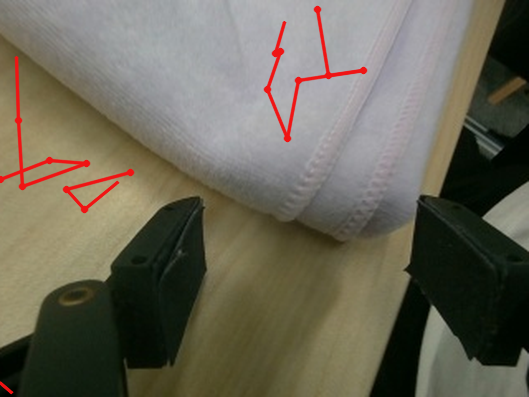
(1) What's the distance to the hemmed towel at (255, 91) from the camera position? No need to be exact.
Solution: 11cm.
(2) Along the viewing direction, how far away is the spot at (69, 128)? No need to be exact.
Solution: 13cm.
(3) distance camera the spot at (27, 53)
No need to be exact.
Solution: 12cm.
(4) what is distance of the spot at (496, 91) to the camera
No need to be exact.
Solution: 131cm.
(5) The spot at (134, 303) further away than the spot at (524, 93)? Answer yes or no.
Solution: No.
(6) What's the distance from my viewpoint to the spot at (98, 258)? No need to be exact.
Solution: 11cm.
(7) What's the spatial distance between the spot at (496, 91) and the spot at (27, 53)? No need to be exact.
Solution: 155cm.
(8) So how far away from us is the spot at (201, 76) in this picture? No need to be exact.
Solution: 11cm.
